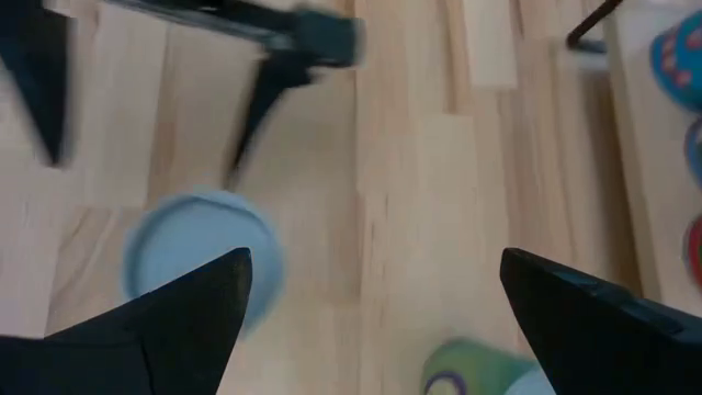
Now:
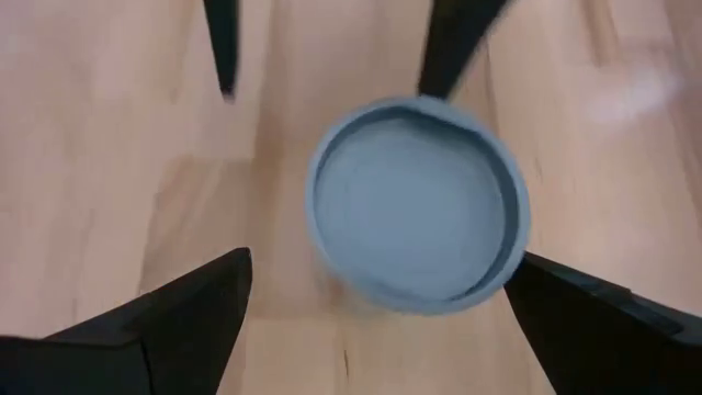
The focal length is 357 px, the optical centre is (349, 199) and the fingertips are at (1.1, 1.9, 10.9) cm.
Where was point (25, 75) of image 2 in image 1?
out of view
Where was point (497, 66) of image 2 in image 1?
[363, 111]
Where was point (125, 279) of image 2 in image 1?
[34, 317]
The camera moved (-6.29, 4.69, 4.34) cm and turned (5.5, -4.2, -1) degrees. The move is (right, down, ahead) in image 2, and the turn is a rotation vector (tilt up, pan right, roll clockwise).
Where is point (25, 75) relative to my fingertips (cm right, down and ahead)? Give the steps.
In image 1: out of view, so can't triangulate
Depth by eye: about 19.1 cm
Right of the camera: about -17.5 cm
Down from the camera: about -6.7 cm
Offset = (right, down, depth) - fingertips = (-17.5, -6.7, 19.1) - (1.1, 1.9, 10.9) = (-18.6, -8.6, 8.2) cm
Between the fingers? no
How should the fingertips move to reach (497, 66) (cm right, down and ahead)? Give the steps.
In image 1: (363, 111)
Lens distortion: small
With the camera's turn undone = (363, 111) rotated by (-5.5, 4.2, 1) degrees = (390, 147)
Disparity in x = 390 - 497 = -107 px
Pixels from centre = 390 - 349 = 41 px
Depth = (focal length * move right - pixels from centre * move ahead) / disparity = (357 * (-6.29) - 41 * 4.34) / (-107) = (-2245.53 - 177.94) / (-107) = -2423.47 / (-107) = 22.6 cm
Right of the camera = (x - centre x) * depth / focal length = (497 - 349) * 22.6 / 357 = 9.4 cm
Down from the camera = (y - centre y) * depth / focal length = (66 - 199) * 22.6 / 357 = -8.4 cm
Offset = (right, down, depth) - fingertips = (9.4, -8.4, 22.6) - (1.1, 1.9, 10.9) = (8.3, -10.3, 11.7) cm
Between the fingers? no
